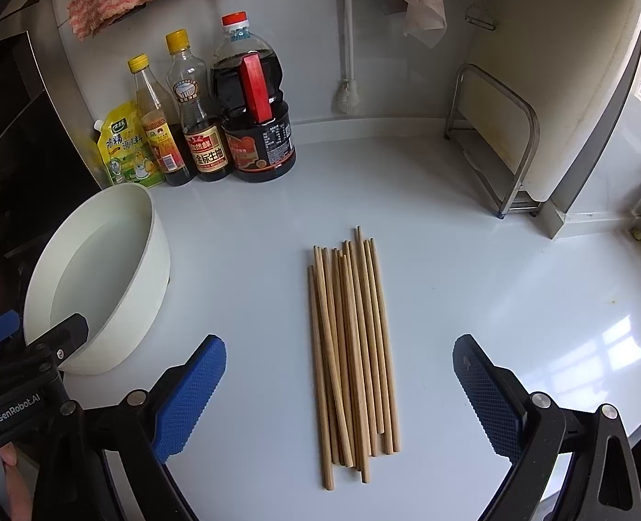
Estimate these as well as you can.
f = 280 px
3D dist point <340, 400> to point <416, 328>	4.2 inches
point <444, 38> depth (from camera)	12.4 inches
depth of point <416, 328>	10.7 inches
true distance point <193, 227> to point <444, 38>	19.5 inches
viewer distance to point <340, 400>	9.0 inches
